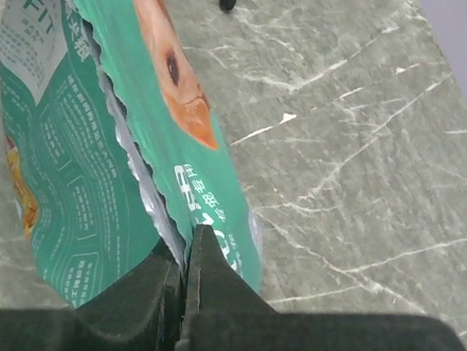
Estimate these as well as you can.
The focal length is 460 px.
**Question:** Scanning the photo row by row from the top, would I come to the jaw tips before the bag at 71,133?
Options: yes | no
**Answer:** no

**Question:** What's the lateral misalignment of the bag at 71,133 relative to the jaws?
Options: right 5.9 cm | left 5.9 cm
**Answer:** left 5.9 cm

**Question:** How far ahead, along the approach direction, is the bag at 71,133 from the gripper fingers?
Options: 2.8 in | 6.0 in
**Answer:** 2.8 in

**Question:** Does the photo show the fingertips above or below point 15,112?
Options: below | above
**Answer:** below

